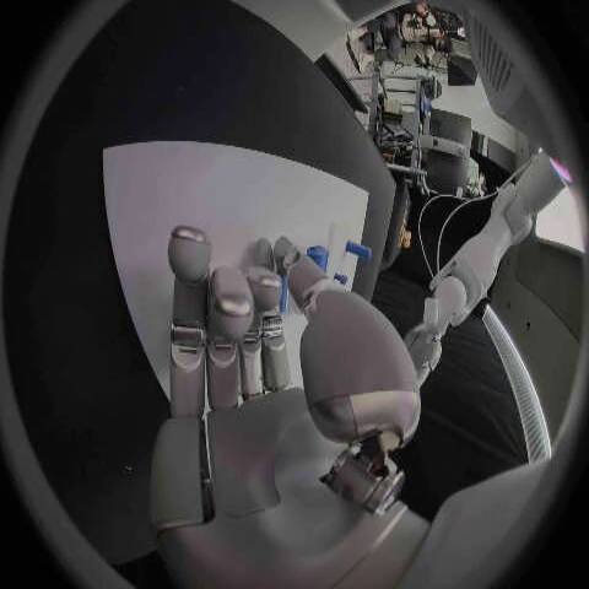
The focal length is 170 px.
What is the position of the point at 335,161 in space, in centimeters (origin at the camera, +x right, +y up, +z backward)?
(6.1, 14.1, -18.6)

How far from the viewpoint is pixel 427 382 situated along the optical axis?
2.889 feet

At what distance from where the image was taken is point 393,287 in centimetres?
210.3

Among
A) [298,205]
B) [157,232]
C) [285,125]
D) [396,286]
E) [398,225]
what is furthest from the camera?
[396,286]

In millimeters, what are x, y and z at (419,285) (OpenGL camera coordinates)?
(2188, 110, -2265)

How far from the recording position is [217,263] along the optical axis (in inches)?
4.41

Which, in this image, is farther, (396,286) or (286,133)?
(396,286)

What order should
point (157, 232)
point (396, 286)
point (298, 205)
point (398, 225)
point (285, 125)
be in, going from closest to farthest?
point (157, 232), point (285, 125), point (298, 205), point (398, 225), point (396, 286)

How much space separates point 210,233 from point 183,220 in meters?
0.02

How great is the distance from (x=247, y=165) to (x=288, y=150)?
0.162 ft

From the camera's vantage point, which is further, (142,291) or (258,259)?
(258,259)

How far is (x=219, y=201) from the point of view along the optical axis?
0.10 metres

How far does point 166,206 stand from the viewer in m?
0.07

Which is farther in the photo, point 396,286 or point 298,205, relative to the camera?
point 396,286

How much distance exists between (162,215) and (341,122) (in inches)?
9.01

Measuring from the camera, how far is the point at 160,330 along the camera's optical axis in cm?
9.0

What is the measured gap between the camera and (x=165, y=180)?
0.224 ft

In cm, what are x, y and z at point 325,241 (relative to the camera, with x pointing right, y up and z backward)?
(4.9, 5.7, -21.4)

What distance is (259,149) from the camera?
4.26 inches

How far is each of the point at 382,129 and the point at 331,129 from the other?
1297mm

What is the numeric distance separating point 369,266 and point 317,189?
0.40 metres

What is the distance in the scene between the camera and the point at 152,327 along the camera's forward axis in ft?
0.28
